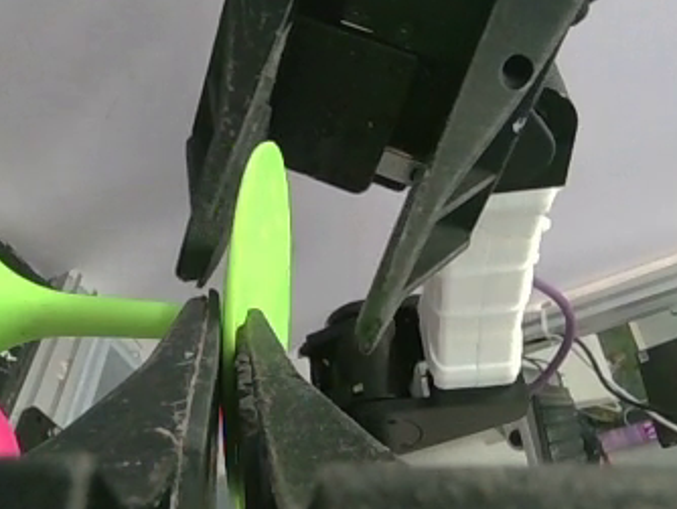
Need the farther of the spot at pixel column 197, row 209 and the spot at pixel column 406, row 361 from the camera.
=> I think the spot at pixel column 406, row 361.
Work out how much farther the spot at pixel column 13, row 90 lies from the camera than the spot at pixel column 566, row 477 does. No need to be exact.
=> That's about 69 cm.
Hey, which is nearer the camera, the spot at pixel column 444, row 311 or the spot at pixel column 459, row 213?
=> The spot at pixel column 459, row 213 is in front.
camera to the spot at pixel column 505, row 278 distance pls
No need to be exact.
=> The spot at pixel column 505, row 278 sits about 45 cm away.
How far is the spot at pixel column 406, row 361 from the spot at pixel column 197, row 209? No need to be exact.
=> Straight line: 36 cm.
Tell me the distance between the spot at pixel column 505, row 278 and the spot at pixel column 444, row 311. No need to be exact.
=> 4 cm
